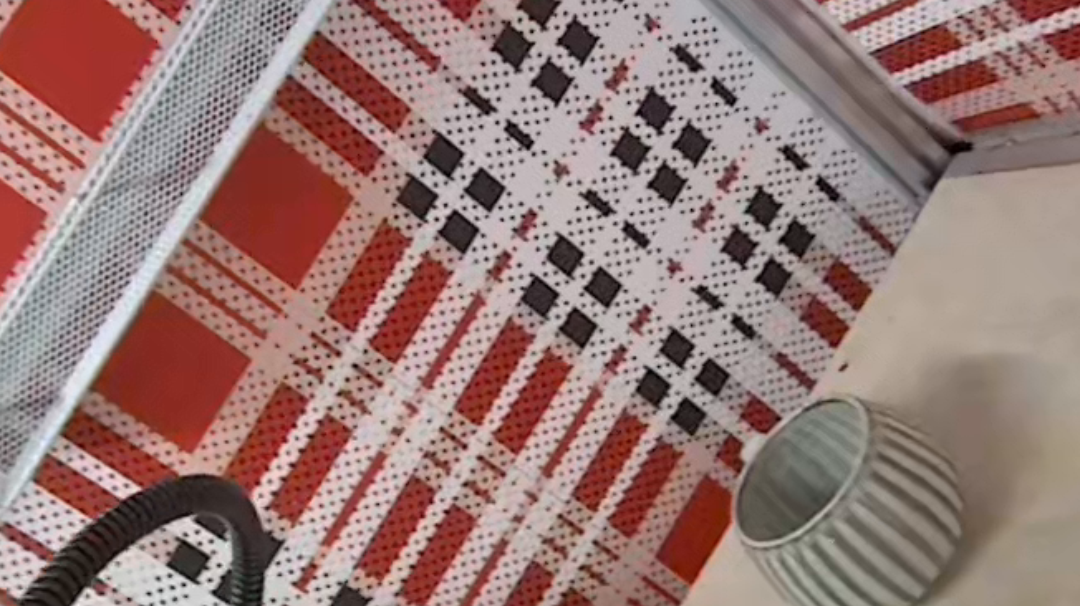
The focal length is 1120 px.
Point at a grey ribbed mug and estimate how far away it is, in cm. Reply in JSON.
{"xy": [847, 514], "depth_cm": 50.5}
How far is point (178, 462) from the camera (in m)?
0.69
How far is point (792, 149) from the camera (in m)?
0.78
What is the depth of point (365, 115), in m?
0.69
